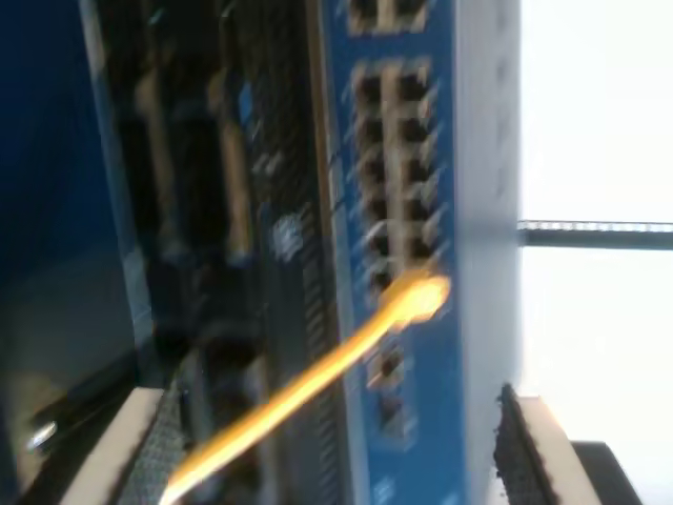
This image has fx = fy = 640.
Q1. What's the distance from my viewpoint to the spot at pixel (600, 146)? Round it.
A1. The depth is 90 cm.

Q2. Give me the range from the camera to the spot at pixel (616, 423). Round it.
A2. About 103 cm.

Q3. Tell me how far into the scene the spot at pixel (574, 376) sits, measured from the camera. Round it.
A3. Maybe 102 cm.

